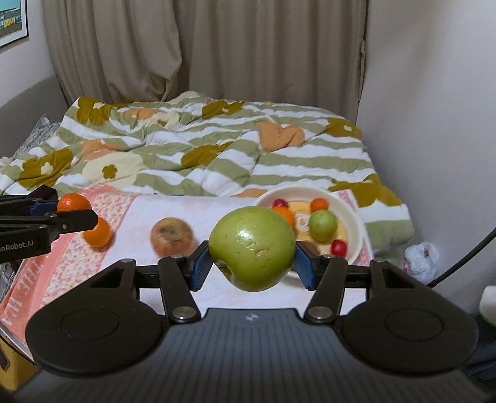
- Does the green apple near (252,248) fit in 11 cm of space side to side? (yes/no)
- yes
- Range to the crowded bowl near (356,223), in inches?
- 14.9 in
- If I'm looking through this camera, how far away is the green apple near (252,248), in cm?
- 11.1 cm
